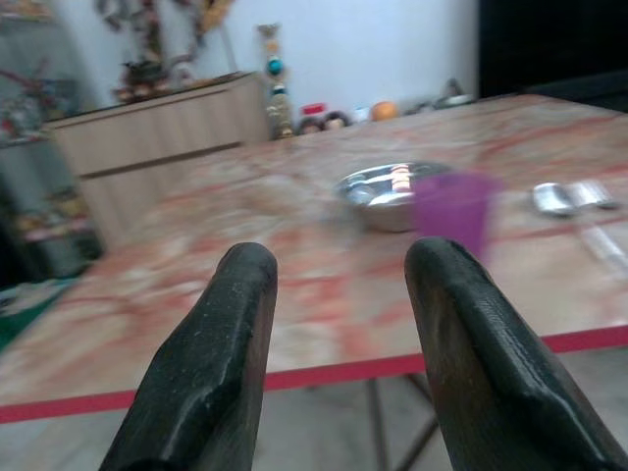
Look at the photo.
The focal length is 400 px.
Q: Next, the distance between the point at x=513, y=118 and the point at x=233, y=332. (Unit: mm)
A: Looks like 934 millimetres.
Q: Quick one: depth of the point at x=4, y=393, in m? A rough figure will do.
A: I'd say 0.33 metres.
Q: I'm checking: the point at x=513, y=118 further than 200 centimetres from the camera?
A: no
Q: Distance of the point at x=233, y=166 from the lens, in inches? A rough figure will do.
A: I'd say 35 inches.
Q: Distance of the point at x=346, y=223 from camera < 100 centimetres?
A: yes
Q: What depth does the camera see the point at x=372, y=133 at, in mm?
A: Somewhere near 917 millimetres.
